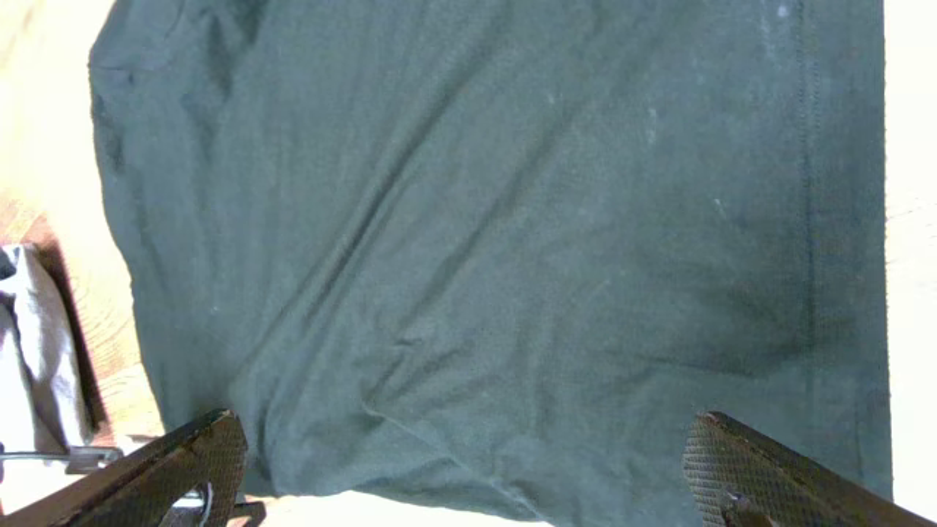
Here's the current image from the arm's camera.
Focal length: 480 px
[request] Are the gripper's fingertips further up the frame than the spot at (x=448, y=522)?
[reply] Yes.
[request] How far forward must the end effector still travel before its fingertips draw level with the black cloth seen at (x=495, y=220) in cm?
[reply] About 21.4 cm.
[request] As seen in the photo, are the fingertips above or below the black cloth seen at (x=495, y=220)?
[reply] Below.
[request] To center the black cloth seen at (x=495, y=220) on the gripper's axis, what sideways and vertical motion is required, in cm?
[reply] 1.8 cm right and 3.0 cm down.
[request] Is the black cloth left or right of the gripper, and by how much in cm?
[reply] 1.8 cm right.
